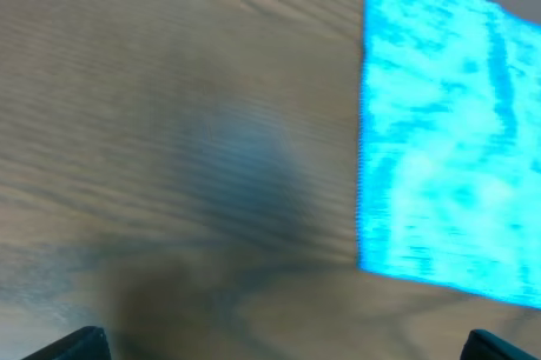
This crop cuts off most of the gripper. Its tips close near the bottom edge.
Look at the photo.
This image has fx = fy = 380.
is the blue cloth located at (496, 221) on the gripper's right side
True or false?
true
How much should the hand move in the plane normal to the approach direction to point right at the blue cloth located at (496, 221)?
Shift 6.9 inches right and 2.7 inches down.
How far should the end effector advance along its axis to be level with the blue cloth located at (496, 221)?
About 7.9 inches, forward only.
